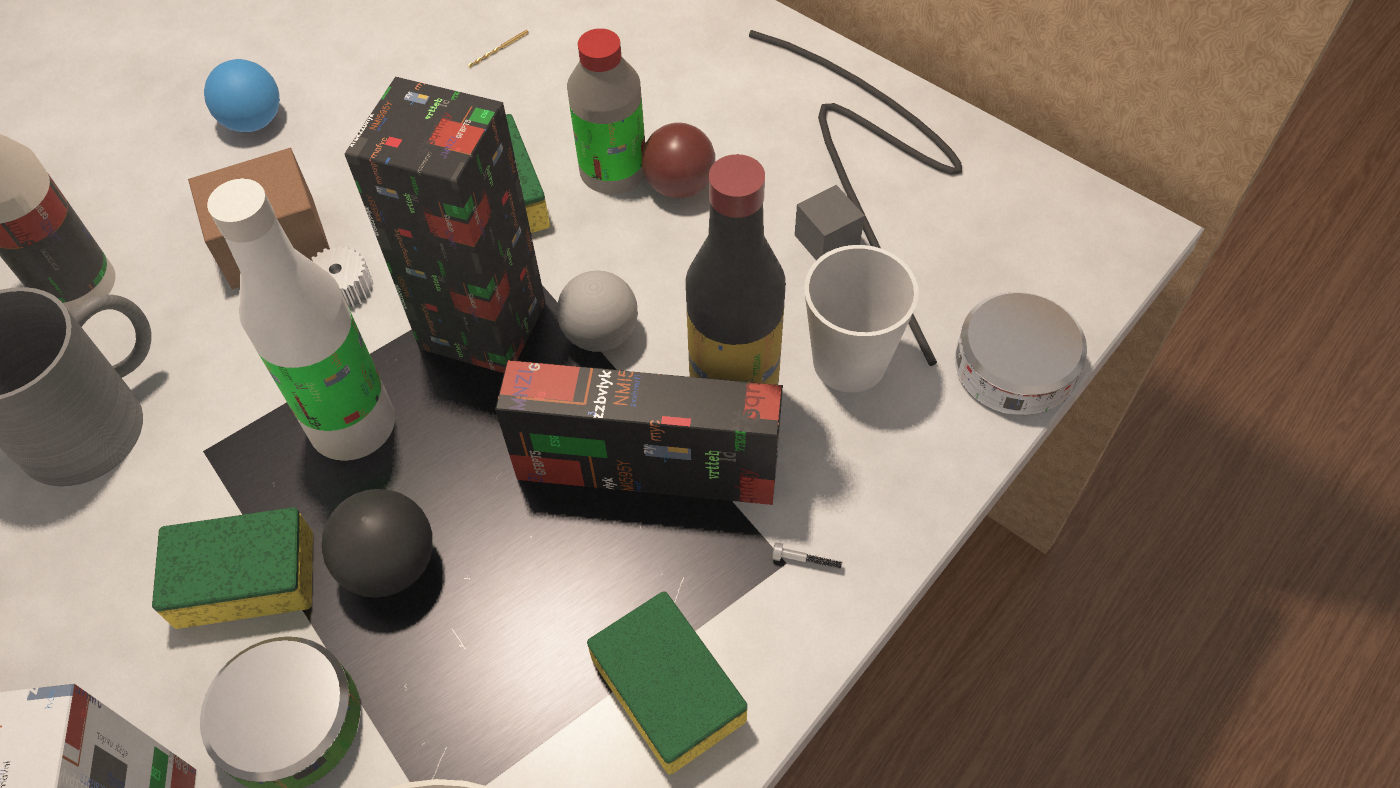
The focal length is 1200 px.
- So is point (56, 275) further from the camera than 2 metres, would you say? Return a boolean.
- false
- How far away from the viewer does the ball at (678, 160) sit?
- 0.89 metres
- Distance from the ball at (678, 160) to the bottle at (735, 282)?
- 0.23 metres
- I'm trying to tell which is farther from the camera, point (504, 282) or the bottle at (735, 282).
- point (504, 282)
- How far is point (286, 62) from where the picture was taken?
- 1.02 metres
- Estimate depth: point (510, 125).
- 0.92 metres
- how far away is point (1041, 436) from the camera in this shot
- 0.82 metres
- Distance between point (424, 557) and point (504, 282) please
- 0.19 metres
